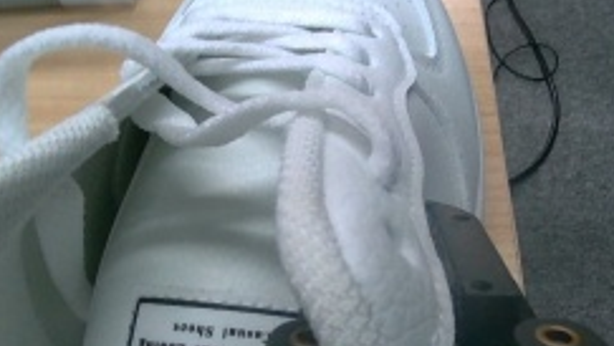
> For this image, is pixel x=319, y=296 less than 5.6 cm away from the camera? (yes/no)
No
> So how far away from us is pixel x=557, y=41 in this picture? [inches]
Approximately 42.5 in
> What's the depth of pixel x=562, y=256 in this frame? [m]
Approximately 0.822 m
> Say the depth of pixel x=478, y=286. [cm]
Approximately 8.1 cm
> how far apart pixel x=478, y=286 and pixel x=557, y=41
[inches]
Approximately 44.9 in
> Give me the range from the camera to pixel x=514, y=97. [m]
Approximately 1.013 m
